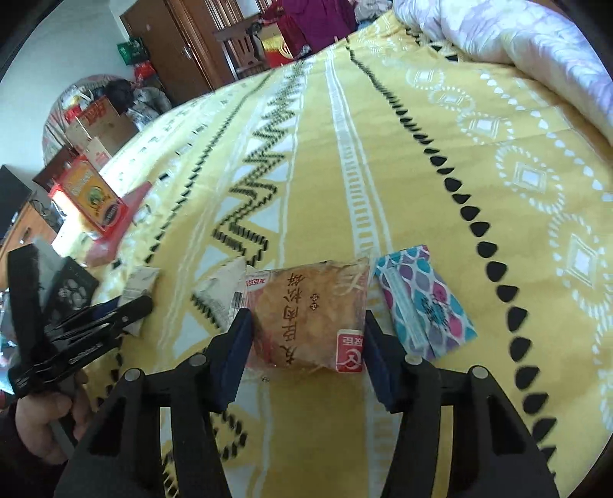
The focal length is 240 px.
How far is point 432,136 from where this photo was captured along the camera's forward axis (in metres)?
0.216

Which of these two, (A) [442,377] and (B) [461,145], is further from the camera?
(B) [461,145]

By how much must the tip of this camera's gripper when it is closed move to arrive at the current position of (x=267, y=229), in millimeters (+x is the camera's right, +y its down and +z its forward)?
(-35, -59, 76)

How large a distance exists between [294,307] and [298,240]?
0.275ft

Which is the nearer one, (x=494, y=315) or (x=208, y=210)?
(x=494, y=315)

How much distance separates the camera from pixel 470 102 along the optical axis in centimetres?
22.4

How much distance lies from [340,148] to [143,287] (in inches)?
10.37

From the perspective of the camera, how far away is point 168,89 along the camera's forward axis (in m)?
1.796

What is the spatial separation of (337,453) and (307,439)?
0.062ft

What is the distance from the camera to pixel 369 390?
109mm

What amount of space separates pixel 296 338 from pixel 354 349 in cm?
2.7

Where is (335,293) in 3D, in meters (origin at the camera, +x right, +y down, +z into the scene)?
(0.014, 0.018, 0.111)

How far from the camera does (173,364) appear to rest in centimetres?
15.0

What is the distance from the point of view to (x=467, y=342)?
10.4cm

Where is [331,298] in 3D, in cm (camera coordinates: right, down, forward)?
(1.2, 2.0, 11.0)

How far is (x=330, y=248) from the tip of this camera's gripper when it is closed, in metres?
0.063

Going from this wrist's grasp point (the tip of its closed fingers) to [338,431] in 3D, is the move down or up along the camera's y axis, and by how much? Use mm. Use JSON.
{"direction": "down", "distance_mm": 58}

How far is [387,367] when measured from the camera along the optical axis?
71 mm

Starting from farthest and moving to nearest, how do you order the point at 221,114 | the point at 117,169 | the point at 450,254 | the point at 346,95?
the point at 117,169, the point at 221,114, the point at 346,95, the point at 450,254

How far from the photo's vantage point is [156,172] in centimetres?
40.8

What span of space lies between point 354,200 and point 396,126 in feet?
0.472

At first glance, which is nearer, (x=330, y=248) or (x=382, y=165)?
(x=330, y=248)

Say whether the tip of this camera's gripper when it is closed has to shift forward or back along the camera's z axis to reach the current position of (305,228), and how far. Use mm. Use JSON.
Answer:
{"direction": "forward", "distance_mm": 63}

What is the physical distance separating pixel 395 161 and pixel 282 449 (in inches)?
9.95

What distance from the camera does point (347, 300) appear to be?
0.356 feet

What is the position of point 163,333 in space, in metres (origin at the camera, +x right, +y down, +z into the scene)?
(-0.124, 0.068, 0.170)

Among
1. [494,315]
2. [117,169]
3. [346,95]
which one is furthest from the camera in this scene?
[117,169]
